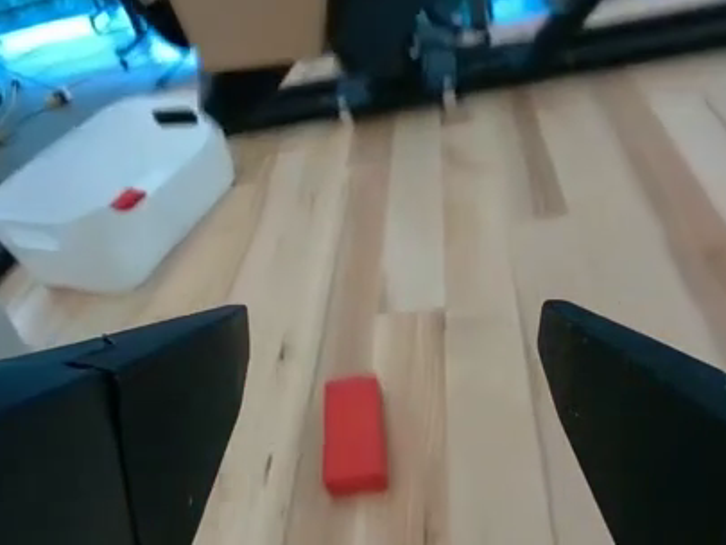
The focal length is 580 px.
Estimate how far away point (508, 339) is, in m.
0.335
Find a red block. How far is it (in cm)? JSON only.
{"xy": [355, 434], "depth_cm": 29.3}
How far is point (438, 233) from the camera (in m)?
0.427
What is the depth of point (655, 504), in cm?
7.4
